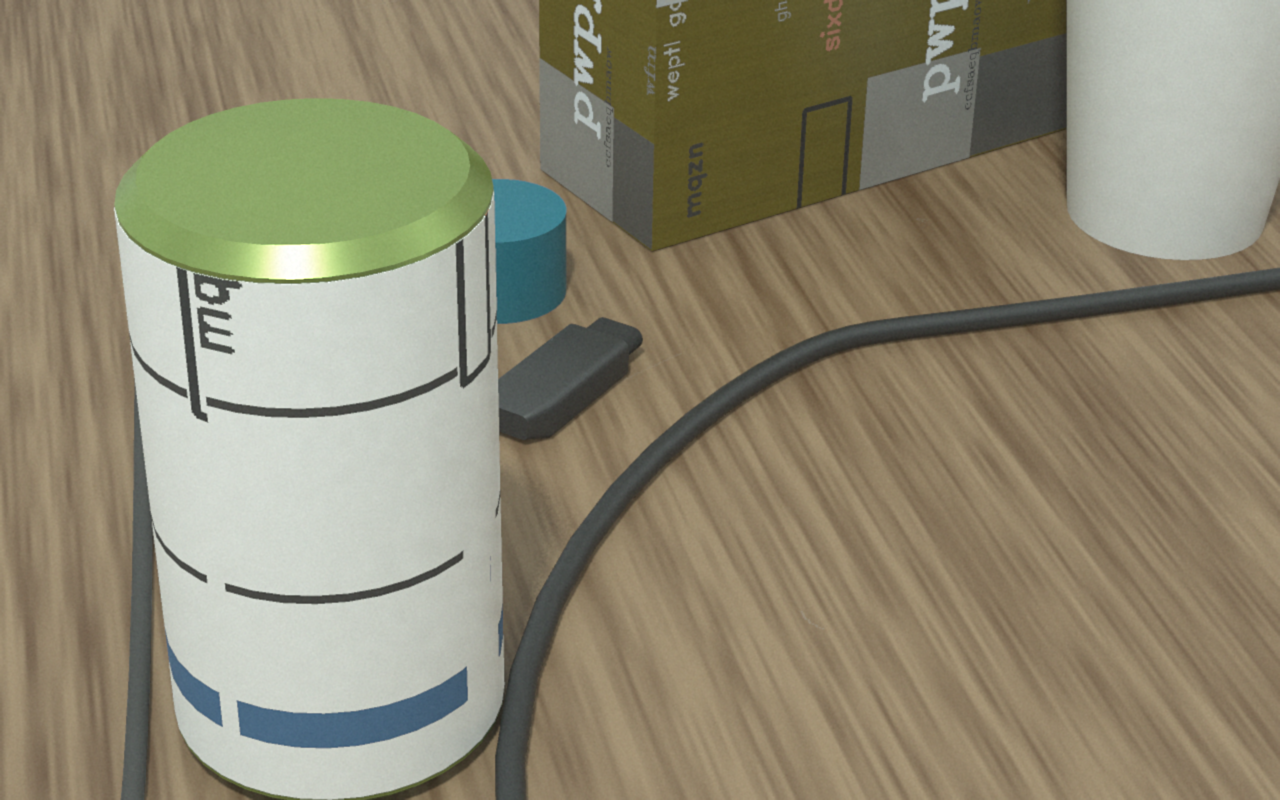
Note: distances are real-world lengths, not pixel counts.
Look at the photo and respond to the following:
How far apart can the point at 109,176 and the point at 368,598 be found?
0.966ft

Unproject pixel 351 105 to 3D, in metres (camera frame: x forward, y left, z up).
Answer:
(0.419, 0.053, 0.054)

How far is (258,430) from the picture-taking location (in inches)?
15.24

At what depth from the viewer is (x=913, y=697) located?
46.7 centimetres

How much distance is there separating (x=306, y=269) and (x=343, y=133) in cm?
4.6

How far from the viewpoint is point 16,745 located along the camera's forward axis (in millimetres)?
450

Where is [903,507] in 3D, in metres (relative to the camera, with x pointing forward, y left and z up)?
(0.525, -0.061, -0.025)

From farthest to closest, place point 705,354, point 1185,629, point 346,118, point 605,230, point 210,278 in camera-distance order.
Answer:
point 605,230 → point 705,354 → point 1185,629 → point 346,118 → point 210,278

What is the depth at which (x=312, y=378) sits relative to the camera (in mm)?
381

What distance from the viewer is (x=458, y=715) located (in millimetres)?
436

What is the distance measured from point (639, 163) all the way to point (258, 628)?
24.4cm

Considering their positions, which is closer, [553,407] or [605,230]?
[553,407]

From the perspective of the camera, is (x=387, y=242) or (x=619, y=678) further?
(x=619, y=678)

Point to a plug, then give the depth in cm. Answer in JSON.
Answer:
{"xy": [564, 377], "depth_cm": 55.1}

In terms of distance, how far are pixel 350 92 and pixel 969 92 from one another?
19.5 cm

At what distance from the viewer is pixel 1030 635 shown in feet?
1.592

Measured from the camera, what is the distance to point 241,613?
1.346 ft

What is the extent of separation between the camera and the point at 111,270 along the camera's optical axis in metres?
0.615
